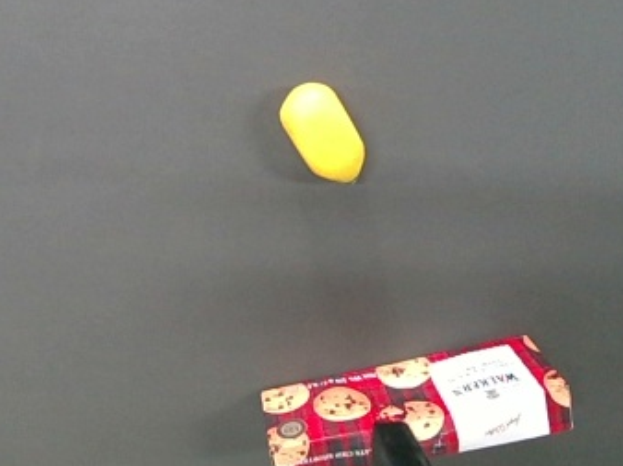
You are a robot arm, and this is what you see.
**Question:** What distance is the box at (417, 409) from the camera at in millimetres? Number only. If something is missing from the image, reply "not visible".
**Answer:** 615

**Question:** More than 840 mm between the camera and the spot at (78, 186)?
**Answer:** no

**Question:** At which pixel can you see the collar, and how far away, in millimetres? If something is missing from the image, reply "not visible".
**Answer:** not visible

